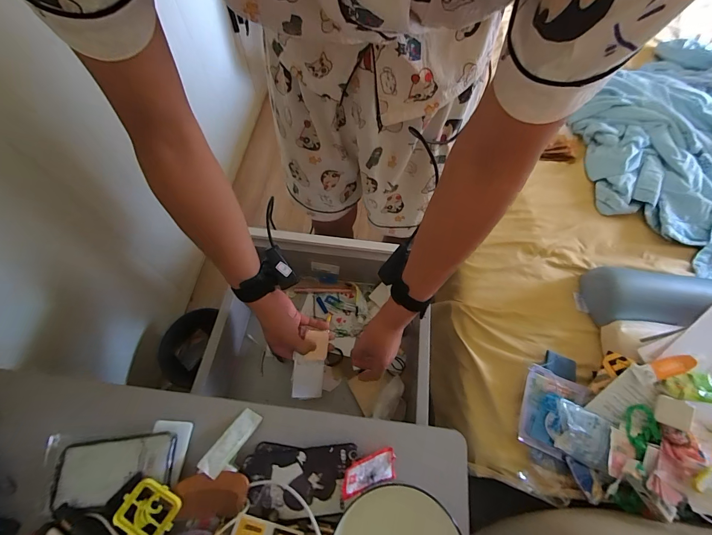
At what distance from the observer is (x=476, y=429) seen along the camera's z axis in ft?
2.068

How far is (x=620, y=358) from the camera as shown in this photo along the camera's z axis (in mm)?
614

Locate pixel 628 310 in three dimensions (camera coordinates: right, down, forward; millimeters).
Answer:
(597, 94, 708)

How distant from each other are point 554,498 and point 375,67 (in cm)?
75.6

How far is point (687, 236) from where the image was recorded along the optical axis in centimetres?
80.4

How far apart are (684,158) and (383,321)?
98.0 centimetres

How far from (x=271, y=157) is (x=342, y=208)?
1.026 metres

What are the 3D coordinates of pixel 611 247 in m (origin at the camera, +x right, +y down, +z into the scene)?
(0.650, -0.050, 0.823)

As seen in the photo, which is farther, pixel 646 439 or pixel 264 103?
pixel 264 103

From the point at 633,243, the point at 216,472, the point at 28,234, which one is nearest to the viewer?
the point at 216,472

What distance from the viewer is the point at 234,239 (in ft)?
1.474

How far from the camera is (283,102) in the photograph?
55.3 centimetres

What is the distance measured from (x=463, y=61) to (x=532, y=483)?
0.688 m

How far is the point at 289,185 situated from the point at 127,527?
0.626 metres

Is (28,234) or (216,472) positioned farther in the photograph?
(28,234)

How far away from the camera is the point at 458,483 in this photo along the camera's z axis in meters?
0.435

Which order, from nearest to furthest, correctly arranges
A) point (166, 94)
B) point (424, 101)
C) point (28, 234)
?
point (166, 94) < point (424, 101) < point (28, 234)

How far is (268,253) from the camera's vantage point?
501 millimetres

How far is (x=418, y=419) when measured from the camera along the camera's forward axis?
19.69 inches

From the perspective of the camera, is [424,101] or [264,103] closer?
[424,101]

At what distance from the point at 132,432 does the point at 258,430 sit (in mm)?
170

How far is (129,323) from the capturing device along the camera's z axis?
3.298 ft

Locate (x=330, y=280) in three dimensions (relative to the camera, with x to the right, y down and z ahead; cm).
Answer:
(-5.6, 2.8, 71.6)
